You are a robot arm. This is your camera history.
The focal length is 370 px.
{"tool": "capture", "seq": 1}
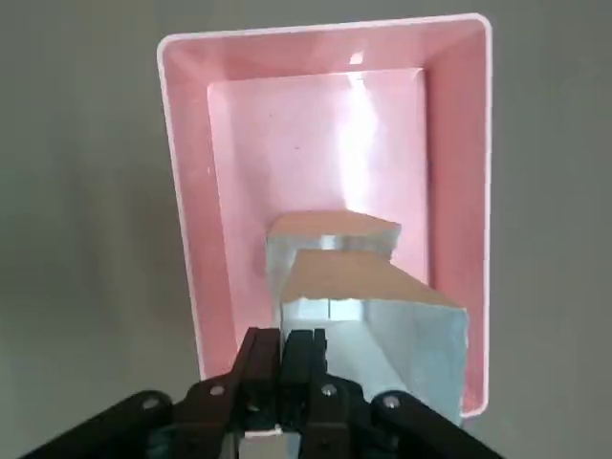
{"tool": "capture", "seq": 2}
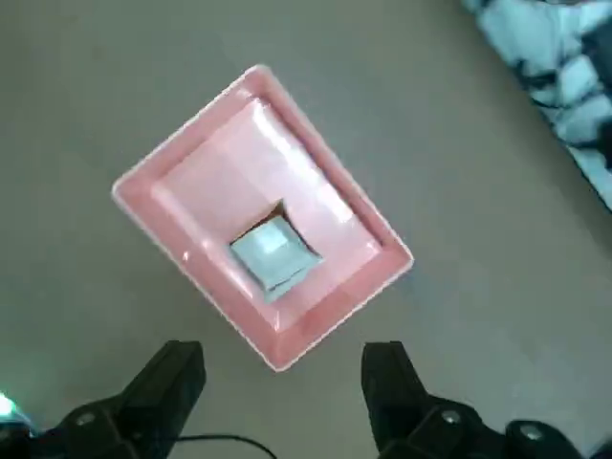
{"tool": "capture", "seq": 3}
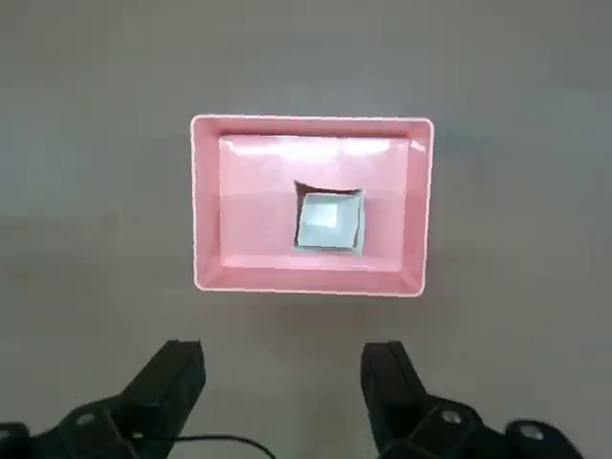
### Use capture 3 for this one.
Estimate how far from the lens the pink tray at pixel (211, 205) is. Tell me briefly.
Roughly 0.564 m from the viewpoint.

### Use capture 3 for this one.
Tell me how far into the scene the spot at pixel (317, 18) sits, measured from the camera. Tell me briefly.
Looks like 0.556 m.

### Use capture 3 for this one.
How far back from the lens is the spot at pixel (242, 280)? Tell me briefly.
That's 0.550 m.

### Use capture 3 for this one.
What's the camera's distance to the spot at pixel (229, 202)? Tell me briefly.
Depth: 0.600 m.

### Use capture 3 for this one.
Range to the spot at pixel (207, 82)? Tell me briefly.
The spot at pixel (207, 82) sits about 0.576 m away.

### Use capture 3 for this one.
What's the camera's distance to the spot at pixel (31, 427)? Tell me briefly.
I'd say 0.672 m.

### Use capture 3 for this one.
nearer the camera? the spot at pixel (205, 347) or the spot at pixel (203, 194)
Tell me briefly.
That would be the spot at pixel (203, 194).

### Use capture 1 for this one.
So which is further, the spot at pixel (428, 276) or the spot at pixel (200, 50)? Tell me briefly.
the spot at pixel (428, 276)

